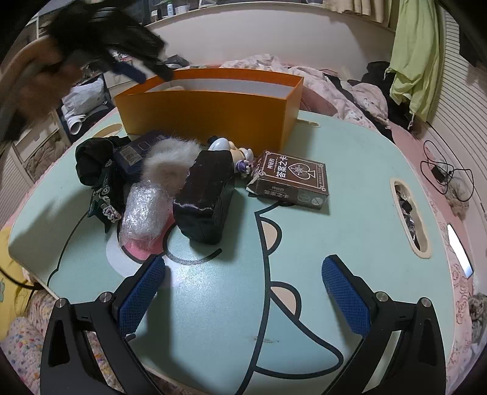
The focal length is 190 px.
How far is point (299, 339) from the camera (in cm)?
8.0
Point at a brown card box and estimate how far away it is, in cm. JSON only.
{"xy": [288, 179], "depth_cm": 13.4}
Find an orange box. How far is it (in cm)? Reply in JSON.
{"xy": [247, 107], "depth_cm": 14.3}
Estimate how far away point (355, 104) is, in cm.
55.1
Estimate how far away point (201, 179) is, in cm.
10.9
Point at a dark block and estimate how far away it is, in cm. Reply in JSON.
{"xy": [200, 207], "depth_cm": 9.6}
